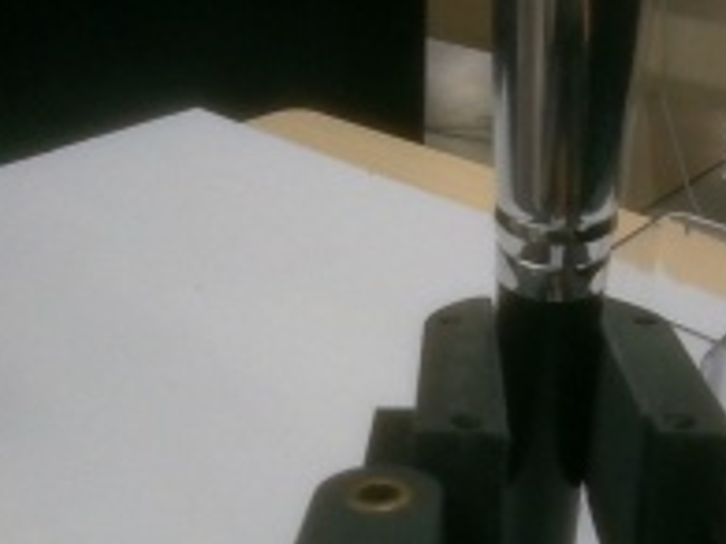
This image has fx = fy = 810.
Input: The brush at (567, 143): less than 100 mm from camera?
A. No
B. Yes
Output: B
Input: Point (243, 244): less than 600 mm from camera?
A. Yes
B. No
Output: A
Input: Point (121, 83): less than 800 mm from camera?
A. Yes
B. No
Output: B
Input: Point (299, 54): less than 2100 mm from camera?
A. Yes
B. No
Output: A
Input: Point (150, 262): less than 300 mm from camera?
A. Yes
B. No
Output: B
Input: Point (158, 24): less than 500 mm from camera?
A. No
B. Yes
Output: A
Input: From the camera, how far is point (236, 519)?
A. 552 mm
B. 1080 mm
C. 282 mm
Output: C
